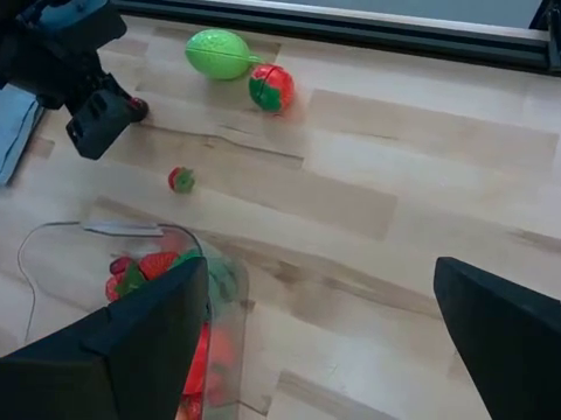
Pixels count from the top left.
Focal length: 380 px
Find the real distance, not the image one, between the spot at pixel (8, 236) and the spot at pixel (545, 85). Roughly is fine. Around 59 cm.
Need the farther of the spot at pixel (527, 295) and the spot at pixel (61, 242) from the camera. The spot at pixel (61, 242).
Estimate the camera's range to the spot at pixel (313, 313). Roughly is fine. Around 34 cm.
